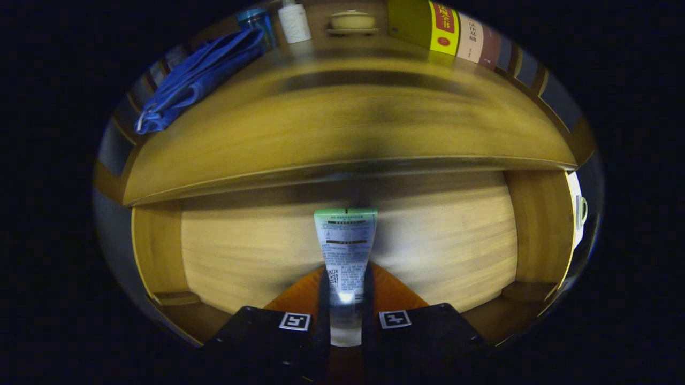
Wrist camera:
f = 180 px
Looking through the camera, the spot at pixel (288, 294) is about 9.2 cm away.
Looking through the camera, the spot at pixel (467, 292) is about 13.7 cm away.
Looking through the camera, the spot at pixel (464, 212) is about 14.4 cm away.
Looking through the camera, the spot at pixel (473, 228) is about 14.2 cm away.
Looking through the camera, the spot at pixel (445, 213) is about 14.4 cm away.
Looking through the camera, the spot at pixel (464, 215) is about 14.3 cm away.
